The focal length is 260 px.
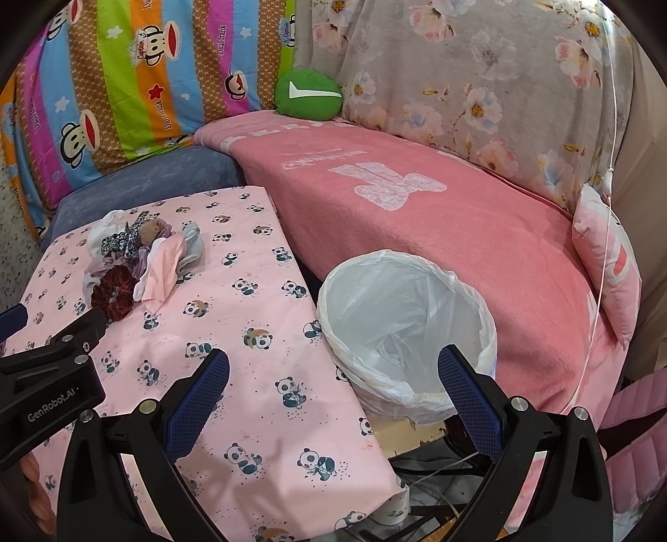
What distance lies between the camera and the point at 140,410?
5.9 centimetres

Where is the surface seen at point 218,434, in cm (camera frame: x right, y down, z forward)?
(-11.4, 15.0, 20.1)

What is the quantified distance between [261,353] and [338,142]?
2.457 ft

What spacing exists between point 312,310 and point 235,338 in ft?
0.339

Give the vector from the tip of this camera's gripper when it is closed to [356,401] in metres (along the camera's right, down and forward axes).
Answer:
(0.021, 0.089, 0.119)

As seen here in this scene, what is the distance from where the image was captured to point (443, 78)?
0.674 m

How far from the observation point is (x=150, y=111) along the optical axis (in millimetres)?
642

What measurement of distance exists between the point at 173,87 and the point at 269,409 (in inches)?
44.47

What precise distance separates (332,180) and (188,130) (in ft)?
2.750

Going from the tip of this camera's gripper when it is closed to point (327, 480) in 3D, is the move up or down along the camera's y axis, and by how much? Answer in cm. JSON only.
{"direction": "down", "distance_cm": 14.5}

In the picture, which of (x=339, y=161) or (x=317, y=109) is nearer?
(x=339, y=161)

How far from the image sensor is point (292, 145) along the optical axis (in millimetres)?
708

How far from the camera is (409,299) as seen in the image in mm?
441

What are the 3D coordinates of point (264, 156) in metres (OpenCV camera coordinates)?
(-0.194, -0.344, 0.638)

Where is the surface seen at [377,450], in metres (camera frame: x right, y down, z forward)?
(0.042, 0.165, 0.210)

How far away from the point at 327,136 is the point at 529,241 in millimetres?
735

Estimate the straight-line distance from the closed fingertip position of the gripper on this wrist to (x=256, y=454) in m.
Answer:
0.160

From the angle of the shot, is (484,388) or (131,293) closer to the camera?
(484,388)

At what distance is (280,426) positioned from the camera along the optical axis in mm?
218

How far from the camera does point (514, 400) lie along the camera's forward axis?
0.065 m

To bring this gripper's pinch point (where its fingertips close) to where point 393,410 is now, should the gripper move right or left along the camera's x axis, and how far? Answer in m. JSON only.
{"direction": "right", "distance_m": 0.062}

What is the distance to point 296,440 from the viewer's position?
0.209m

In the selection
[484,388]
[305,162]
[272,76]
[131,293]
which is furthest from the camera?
[272,76]

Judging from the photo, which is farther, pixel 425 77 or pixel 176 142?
pixel 176 142

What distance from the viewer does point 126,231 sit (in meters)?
0.294

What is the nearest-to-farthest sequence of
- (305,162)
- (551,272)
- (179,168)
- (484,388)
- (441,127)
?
1. (484,388)
2. (551,272)
3. (305,162)
4. (179,168)
5. (441,127)

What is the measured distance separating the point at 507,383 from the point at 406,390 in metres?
0.239
